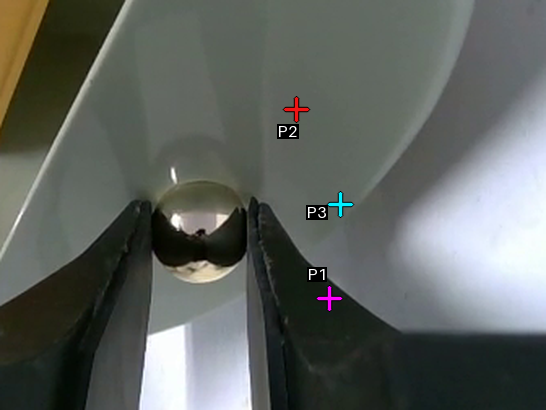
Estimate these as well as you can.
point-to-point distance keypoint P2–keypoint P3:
0.036 metres.
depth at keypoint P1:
0.093 metres.
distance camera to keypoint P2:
0.122 metres.
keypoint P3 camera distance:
0.151 metres.
